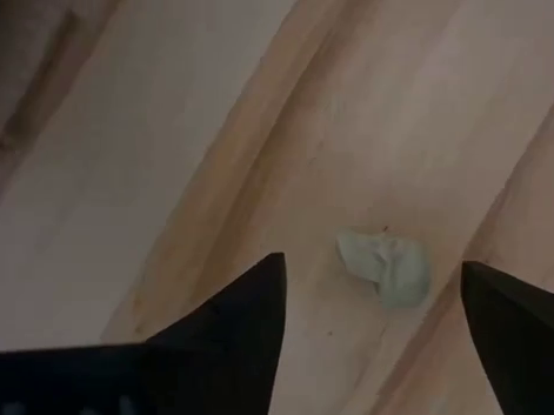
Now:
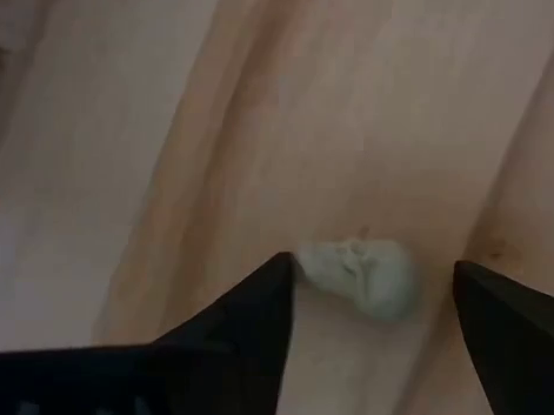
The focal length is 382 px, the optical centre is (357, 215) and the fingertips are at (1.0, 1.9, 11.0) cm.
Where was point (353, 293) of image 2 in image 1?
[380, 279]
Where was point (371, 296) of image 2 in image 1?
[396, 283]
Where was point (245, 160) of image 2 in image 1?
[293, 154]
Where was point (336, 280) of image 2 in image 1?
[366, 267]
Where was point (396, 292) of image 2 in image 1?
[416, 280]
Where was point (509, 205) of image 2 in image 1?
[504, 220]
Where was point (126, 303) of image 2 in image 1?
[155, 285]
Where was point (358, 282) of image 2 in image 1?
[387, 270]
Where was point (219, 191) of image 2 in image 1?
[265, 179]
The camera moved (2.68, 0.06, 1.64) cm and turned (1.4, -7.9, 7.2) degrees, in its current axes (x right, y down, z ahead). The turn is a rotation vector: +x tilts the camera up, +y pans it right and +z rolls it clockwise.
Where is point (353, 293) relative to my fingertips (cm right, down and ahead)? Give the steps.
Same point in image 1: (380, 279)
Lens distortion: small
Without the rotation = (380, 279) rotated by (-1.4, 7.9, -7.2) degrees = (442, 283)
Shift in x = 442 - 353 = 89 px
Pixels from centre = 442 - 357 = 85 px
Depth = (focal length × move right - pixels from centre × move ahead) / shift = (382 × 2.68 - 85 × 1.64) / 89 = (1023.76 - 139.4) / 89 = 884.36 / 89 = 9.9 cm
Right of the camera = (x - centre x) × depth / focal length = (353 - 357) × 9.9 / 382 = -0.1 cm
Down from the camera = (y - centre y) × depth / focal length = (293 - 215) × 9.9 / 382 = 2.0 cm
Offset = (right, down, depth) - fingertips = (-0.1, 2.0, 9.9) - (1.0, 1.9, 11.0) = (-1.1, 0.1, -1.1) cm
If I closed now, would that point be between the fingertips? yes
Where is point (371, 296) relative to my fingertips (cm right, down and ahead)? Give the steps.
Same point in image 1: (396, 283)
Lens distortion: small
Without the rotation = (396, 283) rotated by (-1.4, 7.9, -7.2) degrees = (460, 286)
Shift in x = 460 - 371 = 89 px
Pixels from centre = 460 - 357 = 103 px
Depth = (focal length × move right - pixels from centre × move ahead) / shift = (382 × 2.68 - 103 × 1.64) / 89 = (1023.76 - 168.92) / 89 = 854.84 / 89 = 9.6 cm
Right of the camera = (x - centre x) × depth / focal length = (371 - 357) × 9.6 / 382 = 0.4 cm
Down from the camera = (y - centre y) × depth / focal length = (296 - 215) × 9.6 / 382 = 2.0 cm
Offset = (right, down, depth) - fingertips = (0.4, 2.0, 9.6) - (1.0, 1.9, 11.0) = (-0.6, 0.1, -1.4) cm
If I closed now, would that point be between the fingertips? yes
